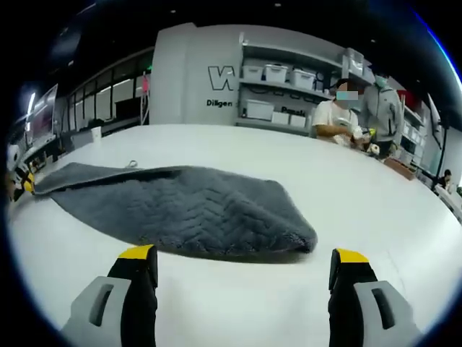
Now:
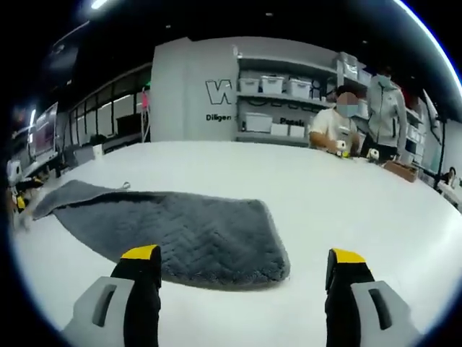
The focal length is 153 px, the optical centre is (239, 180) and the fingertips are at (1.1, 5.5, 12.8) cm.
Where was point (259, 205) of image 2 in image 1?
[277, 184]
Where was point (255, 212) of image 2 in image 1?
[274, 189]
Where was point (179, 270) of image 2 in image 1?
[211, 245]
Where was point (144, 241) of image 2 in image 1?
[163, 218]
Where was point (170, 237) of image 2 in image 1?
[193, 211]
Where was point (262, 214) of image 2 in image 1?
[281, 192]
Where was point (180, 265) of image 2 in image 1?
[212, 239]
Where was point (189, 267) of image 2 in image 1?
[222, 241]
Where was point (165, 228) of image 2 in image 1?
[186, 202]
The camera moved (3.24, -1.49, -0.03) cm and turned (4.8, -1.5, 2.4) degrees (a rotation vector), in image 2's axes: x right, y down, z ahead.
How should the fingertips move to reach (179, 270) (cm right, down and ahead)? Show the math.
Same point in image 1: (211, 245)
Lens distortion: too large to triangulate
Estimated depth: about 13.5 cm
Right of the camera: about -6.5 cm
Down from the camera: about 9.8 cm
From the fingertips = (right, down, depth) - fingertips = (-6.5, 9.8, 13.5) - (1.1, 5.5, 12.8) = (-7.6, 4.3, 0.7) cm
Between the fingers? no
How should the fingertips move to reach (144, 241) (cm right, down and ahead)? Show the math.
Same point in image 1: (163, 218)
Lens distortion: too large to triangulate
Estimated depth: about 17.1 cm
Right of the camera: about -13.4 cm
Down from the camera: about 8.6 cm
From the fingertips = (right, down, depth) - fingertips = (-13.4, 8.6, 17.1) - (1.1, 5.5, 12.8) = (-14.5, 3.1, 4.3) cm
Between the fingers? no
